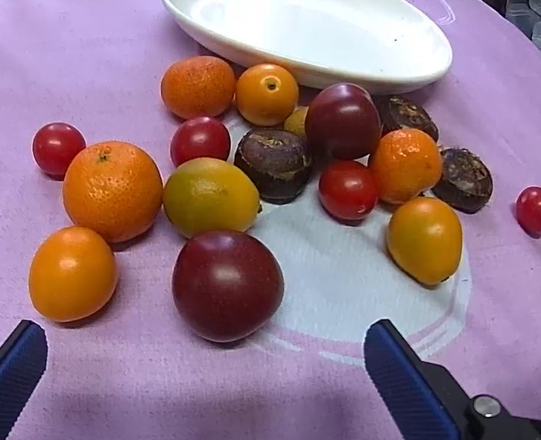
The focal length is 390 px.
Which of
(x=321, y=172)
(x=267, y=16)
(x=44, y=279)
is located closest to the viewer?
(x=44, y=279)

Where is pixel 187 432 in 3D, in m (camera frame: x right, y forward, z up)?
(-0.028, 0.126, -0.079)

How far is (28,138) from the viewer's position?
0.644 ft

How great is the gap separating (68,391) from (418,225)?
0.163 m

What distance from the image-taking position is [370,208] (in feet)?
0.617

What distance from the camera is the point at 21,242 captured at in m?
0.158

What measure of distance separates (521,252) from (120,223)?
229 millimetres

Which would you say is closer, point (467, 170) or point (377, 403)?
point (377, 403)

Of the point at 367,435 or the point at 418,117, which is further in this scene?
the point at 418,117

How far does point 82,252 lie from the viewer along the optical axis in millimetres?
132

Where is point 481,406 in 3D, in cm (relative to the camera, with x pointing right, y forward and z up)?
(5.0, 7.2, -4.1)

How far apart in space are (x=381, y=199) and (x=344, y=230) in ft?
0.094

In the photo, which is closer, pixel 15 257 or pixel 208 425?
pixel 208 425

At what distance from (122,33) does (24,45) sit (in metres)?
0.087

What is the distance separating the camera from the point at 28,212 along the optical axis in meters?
0.167

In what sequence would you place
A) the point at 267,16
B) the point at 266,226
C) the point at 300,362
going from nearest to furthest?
the point at 300,362 → the point at 266,226 → the point at 267,16

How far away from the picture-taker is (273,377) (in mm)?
144

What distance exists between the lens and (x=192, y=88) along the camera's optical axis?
0.205 m

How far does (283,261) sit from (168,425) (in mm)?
87

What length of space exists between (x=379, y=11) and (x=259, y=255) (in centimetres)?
34.5

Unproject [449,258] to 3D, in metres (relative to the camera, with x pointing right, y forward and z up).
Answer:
(0.083, 0.165, -0.017)

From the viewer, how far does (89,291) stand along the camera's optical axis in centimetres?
13.1

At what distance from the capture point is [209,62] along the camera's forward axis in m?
0.212
